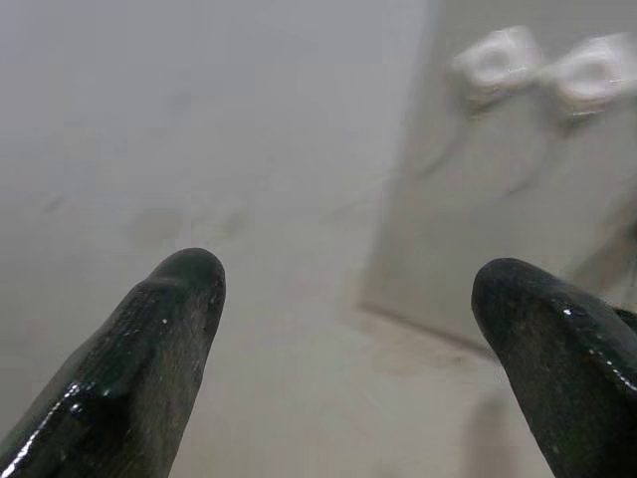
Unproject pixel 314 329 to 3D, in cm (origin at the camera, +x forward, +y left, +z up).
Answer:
(39.0, 1.0, -8.7)

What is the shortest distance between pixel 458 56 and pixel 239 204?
0.774 ft

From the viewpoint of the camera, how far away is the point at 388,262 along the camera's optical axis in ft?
1.150

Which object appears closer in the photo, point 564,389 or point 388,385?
point 564,389

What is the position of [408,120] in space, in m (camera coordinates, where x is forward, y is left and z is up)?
(0.326, -0.068, 0.096)

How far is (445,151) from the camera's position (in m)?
0.316

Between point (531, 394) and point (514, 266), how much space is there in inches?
1.17

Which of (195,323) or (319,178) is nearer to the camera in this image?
(195,323)

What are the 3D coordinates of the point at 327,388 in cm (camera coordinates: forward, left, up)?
(39.3, -0.4, -14.6)

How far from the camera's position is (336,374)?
0.387 m

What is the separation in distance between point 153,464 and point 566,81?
12.50 inches

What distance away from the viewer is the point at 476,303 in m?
0.101

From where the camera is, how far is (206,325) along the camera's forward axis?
0.089m

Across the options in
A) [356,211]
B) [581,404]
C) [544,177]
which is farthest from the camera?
[356,211]

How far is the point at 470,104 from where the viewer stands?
0.304 m

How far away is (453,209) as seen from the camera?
320 mm

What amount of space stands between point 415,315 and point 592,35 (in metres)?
0.238

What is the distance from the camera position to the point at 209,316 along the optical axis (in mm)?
91

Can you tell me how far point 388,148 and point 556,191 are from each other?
0.129m

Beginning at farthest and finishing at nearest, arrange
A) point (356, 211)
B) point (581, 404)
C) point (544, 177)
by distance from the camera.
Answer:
point (356, 211)
point (544, 177)
point (581, 404)

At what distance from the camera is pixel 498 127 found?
298mm
